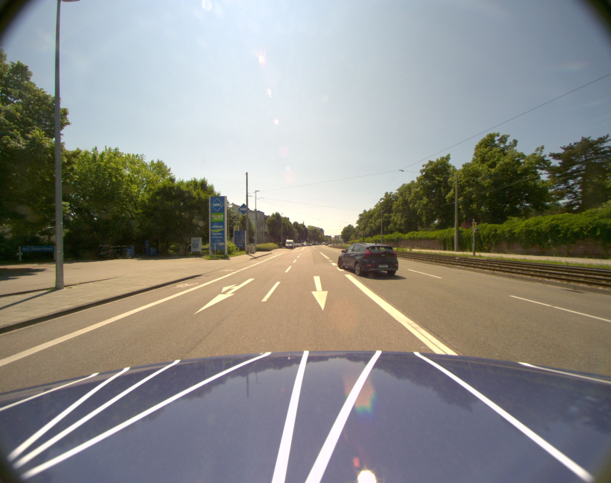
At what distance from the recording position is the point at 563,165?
3219 cm

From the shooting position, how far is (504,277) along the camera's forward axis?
32.5 ft

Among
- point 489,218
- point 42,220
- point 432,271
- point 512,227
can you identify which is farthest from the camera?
point 489,218

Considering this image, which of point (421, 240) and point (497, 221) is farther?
point (421, 240)

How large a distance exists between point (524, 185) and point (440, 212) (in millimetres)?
12929

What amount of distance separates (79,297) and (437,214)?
4318 centimetres

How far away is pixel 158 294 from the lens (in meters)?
8.07

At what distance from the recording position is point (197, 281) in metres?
10.9

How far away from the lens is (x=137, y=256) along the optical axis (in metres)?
25.1

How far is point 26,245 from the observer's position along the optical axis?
24.4 meters

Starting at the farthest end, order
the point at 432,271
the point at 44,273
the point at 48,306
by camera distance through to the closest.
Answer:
the point at 44,273 → the point at 432,271 → the point at 48,306

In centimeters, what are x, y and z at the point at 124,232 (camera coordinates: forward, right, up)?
(2953, -2507, 159)

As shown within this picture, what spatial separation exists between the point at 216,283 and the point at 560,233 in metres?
25.8

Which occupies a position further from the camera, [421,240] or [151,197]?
[421,240]

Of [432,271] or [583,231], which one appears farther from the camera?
[583,231]

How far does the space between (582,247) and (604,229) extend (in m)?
2.14

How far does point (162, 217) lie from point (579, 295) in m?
33.1

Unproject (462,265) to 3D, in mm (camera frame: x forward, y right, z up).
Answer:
(15694, 11398, -1598)

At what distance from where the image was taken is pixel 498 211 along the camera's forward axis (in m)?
28.5

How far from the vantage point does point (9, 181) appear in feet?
40.7

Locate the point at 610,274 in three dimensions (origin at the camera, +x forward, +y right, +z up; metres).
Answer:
(10.39, 14.72, -1.46)

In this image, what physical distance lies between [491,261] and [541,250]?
566 cm

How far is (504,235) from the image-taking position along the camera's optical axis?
22034 millimetres
